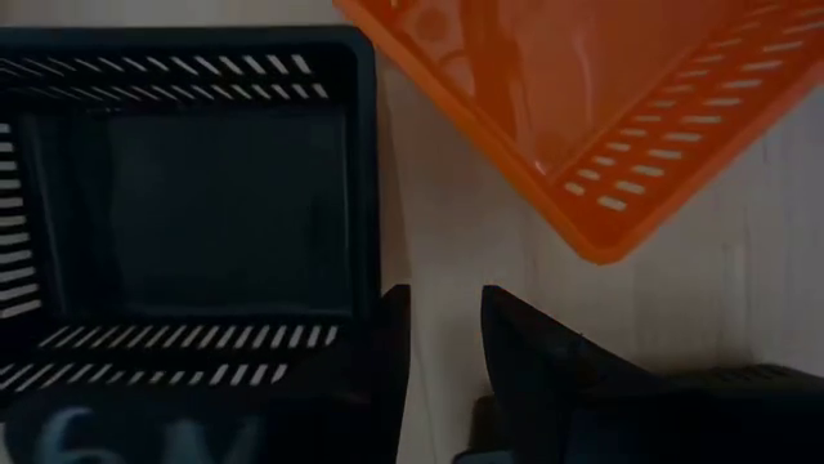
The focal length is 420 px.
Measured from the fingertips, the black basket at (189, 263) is 12.4 centimetres away.
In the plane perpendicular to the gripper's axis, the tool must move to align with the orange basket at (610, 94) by 6.6 centimetres right and 5.2 centimetres up.
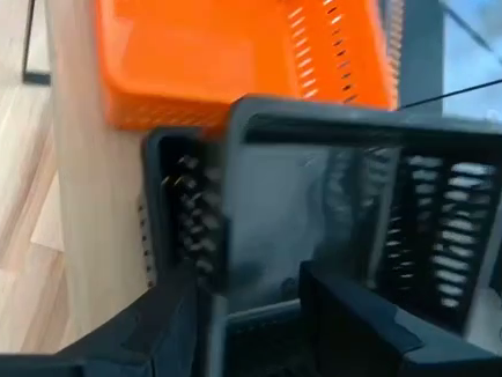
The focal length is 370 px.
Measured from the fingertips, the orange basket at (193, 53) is 15.9 centimetres away.
